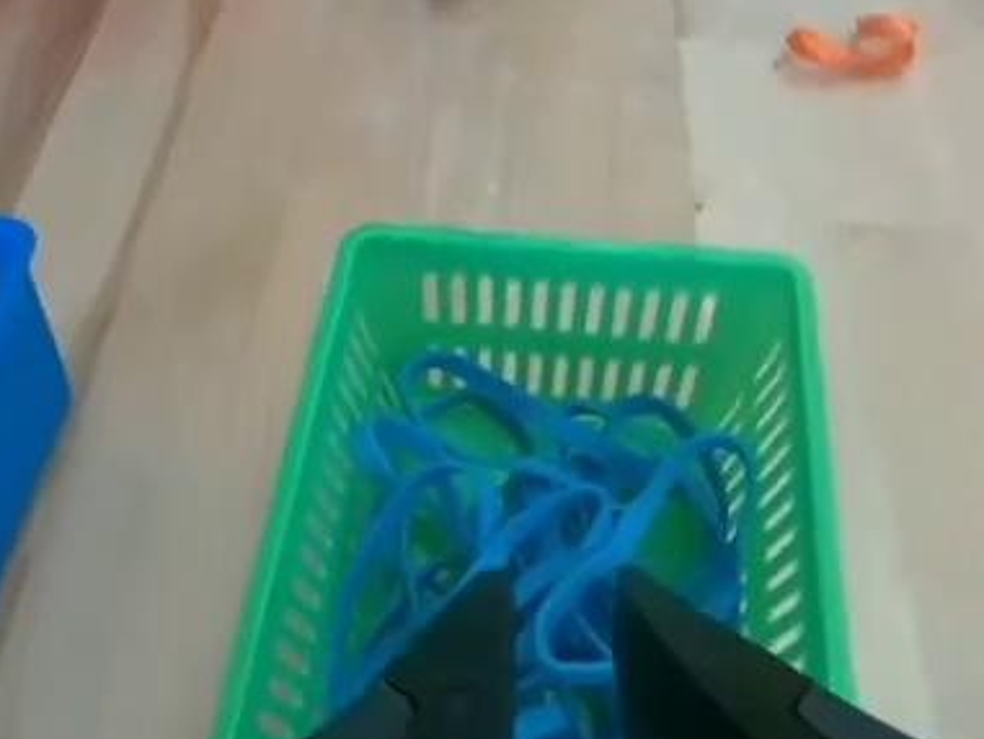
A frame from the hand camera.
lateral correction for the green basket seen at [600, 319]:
17 mm to the right
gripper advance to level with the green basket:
120 mm
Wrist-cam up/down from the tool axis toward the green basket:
up
